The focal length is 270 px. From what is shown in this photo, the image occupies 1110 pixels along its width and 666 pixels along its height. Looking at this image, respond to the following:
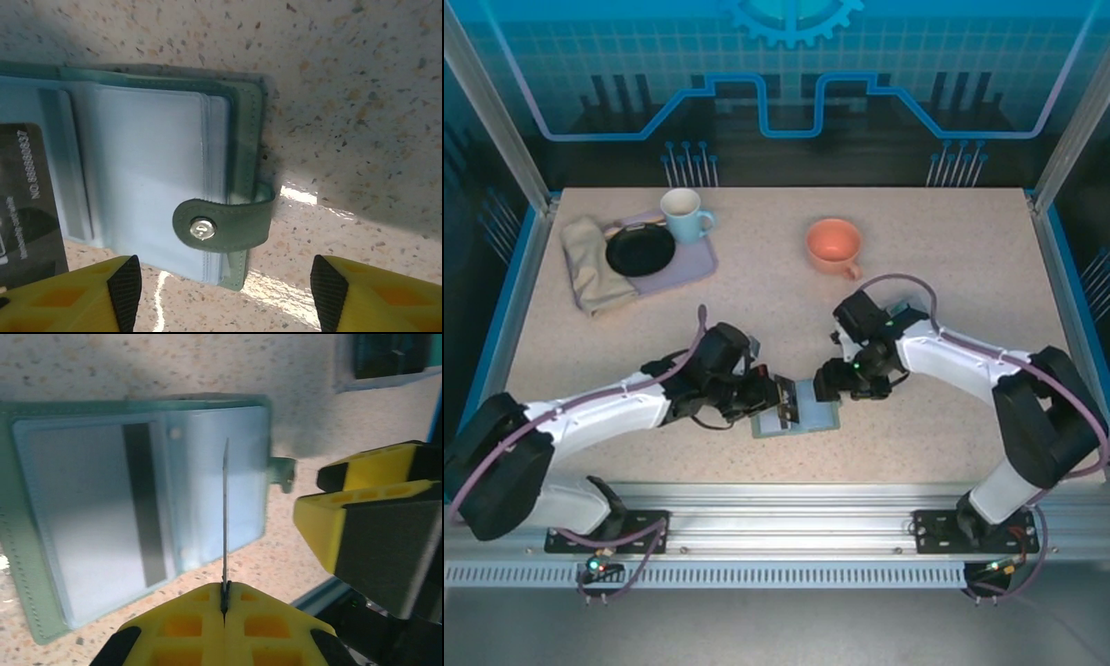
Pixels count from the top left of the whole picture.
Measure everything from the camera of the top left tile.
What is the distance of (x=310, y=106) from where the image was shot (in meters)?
0.10

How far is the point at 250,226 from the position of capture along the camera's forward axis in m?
0.10

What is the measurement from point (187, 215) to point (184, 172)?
2.7 centimetres

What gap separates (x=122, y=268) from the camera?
8.0cm

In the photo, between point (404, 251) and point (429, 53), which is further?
point (404, 251)

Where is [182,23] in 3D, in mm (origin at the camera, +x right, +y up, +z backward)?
(-15, 56, -105)

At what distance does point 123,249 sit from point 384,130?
0.14 m

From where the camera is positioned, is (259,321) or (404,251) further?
(259,321)

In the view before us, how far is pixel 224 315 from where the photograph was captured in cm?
15.7

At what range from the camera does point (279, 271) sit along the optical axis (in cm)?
13.2

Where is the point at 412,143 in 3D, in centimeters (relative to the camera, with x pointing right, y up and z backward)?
(6.6, 0.9, -9.3)

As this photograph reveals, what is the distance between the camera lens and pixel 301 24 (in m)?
0.09

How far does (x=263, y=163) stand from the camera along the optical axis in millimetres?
115

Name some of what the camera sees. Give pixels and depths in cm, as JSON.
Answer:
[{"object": "dark numbered card", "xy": [27, 207], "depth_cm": 10.4}]

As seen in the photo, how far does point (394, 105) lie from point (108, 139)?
4.59 inches

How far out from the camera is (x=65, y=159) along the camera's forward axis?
139 millimetres

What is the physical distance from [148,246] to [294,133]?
9.3 centimetres

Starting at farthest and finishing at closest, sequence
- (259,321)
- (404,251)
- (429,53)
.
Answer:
(259,321)
(404,251)
(429,53)
